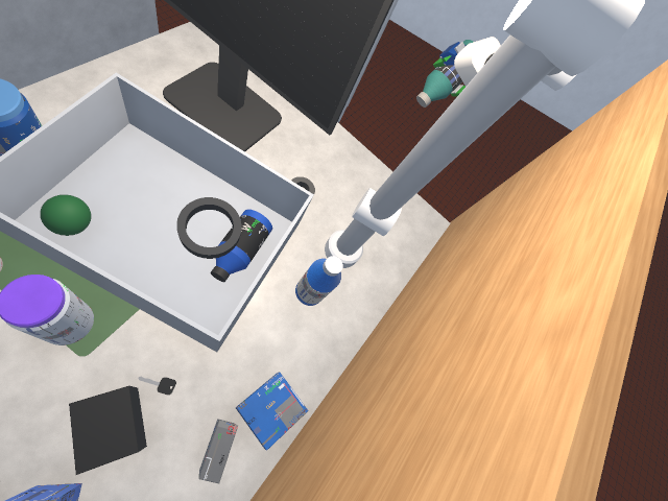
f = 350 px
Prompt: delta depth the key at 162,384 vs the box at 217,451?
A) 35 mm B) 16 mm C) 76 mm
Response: C

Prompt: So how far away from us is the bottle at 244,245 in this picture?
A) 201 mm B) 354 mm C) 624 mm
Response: C

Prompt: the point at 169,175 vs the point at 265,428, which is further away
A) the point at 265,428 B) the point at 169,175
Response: B

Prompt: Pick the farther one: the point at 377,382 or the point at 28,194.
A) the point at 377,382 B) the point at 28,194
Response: B

